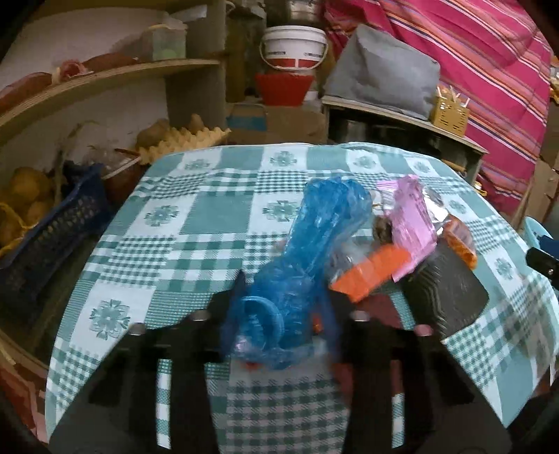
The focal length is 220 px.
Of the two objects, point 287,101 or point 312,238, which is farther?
point 287,101

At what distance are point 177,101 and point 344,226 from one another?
856mm

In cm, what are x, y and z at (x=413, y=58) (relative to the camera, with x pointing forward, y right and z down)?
(55.0, 53.5, -65.4)

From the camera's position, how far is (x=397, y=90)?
0.657 metres

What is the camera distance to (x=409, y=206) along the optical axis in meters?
0.147

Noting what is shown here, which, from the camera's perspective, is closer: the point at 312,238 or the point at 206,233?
the point at 312,238

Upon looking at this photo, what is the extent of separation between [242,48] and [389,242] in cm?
98.2

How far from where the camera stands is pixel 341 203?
0.365 ft

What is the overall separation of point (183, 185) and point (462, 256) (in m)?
0.372

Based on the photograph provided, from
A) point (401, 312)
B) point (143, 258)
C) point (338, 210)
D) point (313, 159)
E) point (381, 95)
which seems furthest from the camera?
point (381, 95)

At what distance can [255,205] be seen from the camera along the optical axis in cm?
27.2

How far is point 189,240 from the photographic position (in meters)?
0.220

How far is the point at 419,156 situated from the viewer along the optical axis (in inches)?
17.36

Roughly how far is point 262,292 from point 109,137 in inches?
27.55

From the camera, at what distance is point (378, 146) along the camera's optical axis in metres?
0.423

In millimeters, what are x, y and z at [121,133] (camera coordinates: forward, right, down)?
(514, -513, -285)

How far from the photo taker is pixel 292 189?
1.001ft
